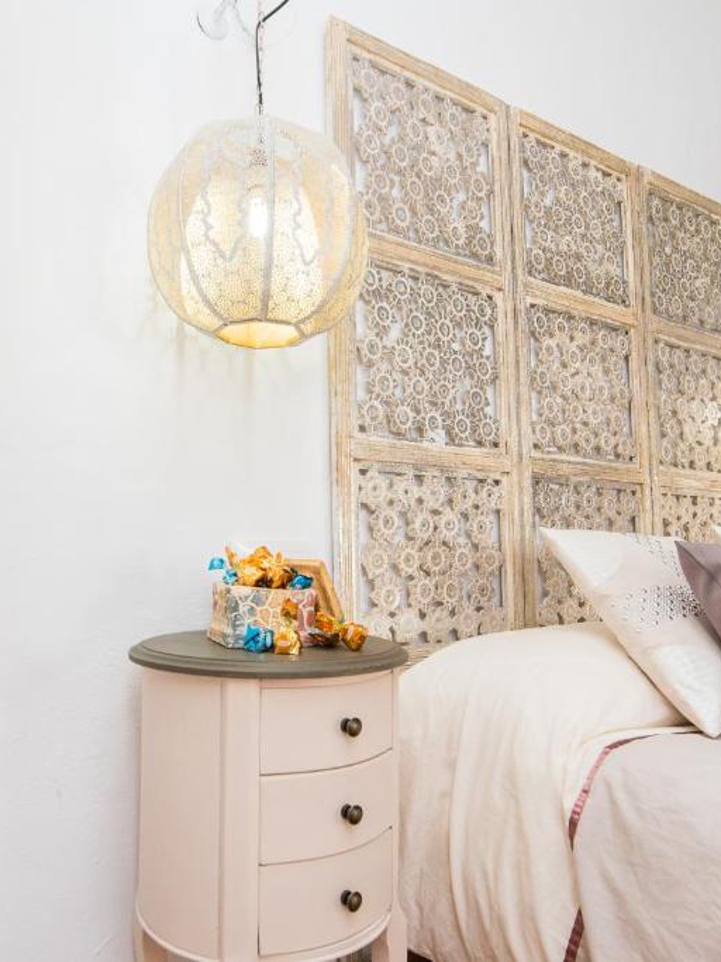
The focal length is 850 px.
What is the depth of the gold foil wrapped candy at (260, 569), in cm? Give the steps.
Edges: (227, 566), (292, 567)
Physical span ≈ 10.5 cm
Span in pixels = √((292 − 227)² + (567 − 566)²) = 65 px
Distance = focal length × physical span ÷ span in pixels = 850 × 10.5 ÷ 65 = 137.3 cm
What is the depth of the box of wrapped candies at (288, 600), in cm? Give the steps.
Edges: (208, 628), (367, 629)
Physical span ≈ 25.6 cm
Span in pixels = √((367 − 208)² + (629 − 628)²) = 159 px
Distance = focal length × physical span ÷ span in pixels = 850 × 25.6 ÷ 159 = 136.9 cm
